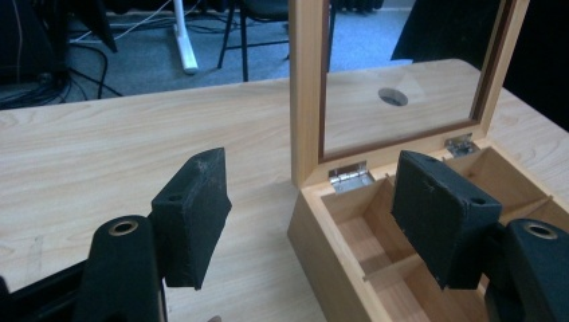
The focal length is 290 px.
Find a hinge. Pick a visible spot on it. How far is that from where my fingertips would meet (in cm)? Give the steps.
Where the fingertips would meet: pixel (309, 180), depth ≈ 11.4 cm
Hinge: pixel (350, 177), depth ≈ 24.6 cm
Ahead = object depth − fingertip depth = 24.6 − 11.4 = 13.2 cm
Right of the fingertips ≈ 4.6 cm
Down from the fingertips ≈ 0.6 cm
Distance = √(ahead² + right² + down²) = √(13.2² + 4.6² + 0.6²) = 14.0 cm
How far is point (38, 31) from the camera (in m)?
1.105
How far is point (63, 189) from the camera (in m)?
0.285
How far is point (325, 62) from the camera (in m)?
0.199
